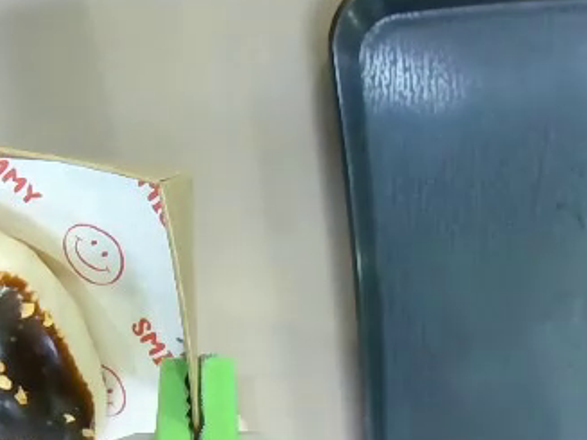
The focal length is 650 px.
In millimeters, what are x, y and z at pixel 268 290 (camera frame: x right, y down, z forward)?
(-13, 36, 338)

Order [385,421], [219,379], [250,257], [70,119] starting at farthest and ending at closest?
1. [385,421]
2. [250,257]
3. [70,119]
4. [219,379]

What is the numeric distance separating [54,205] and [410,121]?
212mm

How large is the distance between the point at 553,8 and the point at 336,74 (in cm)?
12.7

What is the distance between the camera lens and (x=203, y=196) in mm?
315

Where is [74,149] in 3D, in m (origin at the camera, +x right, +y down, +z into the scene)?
(-0.103, -0.034, 0.295)

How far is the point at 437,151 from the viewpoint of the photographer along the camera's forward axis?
0.324 meters

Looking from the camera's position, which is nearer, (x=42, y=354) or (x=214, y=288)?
(x=42, y=354)

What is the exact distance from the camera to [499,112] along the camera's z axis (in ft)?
1.057

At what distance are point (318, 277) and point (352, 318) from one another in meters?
0.032

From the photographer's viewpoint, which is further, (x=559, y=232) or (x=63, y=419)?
(x=559, y=232)

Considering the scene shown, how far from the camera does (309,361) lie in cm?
35.7

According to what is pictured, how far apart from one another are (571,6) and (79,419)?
0.302 m

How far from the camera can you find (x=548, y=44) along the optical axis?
31.4 cm

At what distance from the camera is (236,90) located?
30.0 centimetres

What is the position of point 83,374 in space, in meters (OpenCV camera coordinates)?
(-0.048, 0.036, 0.142)

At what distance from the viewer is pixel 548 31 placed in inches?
12.29

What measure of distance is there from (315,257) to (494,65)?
0.441 ft

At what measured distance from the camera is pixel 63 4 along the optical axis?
0.273m

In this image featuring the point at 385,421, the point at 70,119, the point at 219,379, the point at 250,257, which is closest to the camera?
the point at 219,379

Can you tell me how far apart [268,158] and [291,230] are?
3.9 cm

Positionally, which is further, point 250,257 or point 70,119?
point 250,257

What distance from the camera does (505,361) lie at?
0.373 metres
